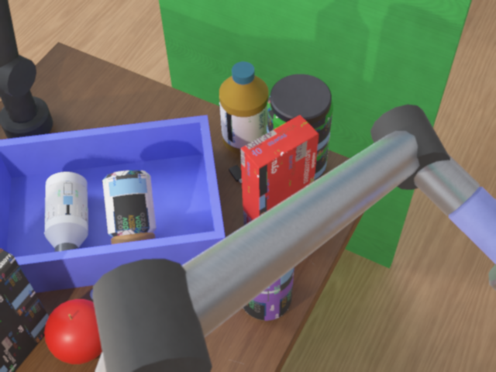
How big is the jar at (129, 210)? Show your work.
True span ~ 9.0 cm
Opposite edges: (125, 170), (133, 241)
Span in pixels = sqrt((133 - 125)**2 + (241 - 170)**2) = 71 px
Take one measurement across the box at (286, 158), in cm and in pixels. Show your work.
True span ~ 11.2 cm
Opposite edges: (243, 186), (318, 139)
Span in pixels = sqrt((318 - 243)**2 + (186 - 139)**2) = 89 px
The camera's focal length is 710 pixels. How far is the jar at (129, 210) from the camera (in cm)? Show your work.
Depth = focal length * true span / span in pixels = 710 * 9.0 / 71 = 90.0 cm
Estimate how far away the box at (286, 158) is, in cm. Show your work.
Depth = focal length * true span / span in pixels = 710 * 11.2 / 89 = 89.3 cm
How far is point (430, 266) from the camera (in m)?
1.801
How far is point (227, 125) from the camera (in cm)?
100.6
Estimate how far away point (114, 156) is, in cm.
101.9
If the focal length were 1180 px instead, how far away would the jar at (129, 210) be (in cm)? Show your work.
Depth = focal length * true span / span in pixels = 1180 * 9.0 / 71 = 149.6 cm
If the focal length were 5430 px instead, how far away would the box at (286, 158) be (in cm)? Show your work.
Depth = focal length * true span / span in pixels = 5430 * 11.2 / 89 = 683.3 cm
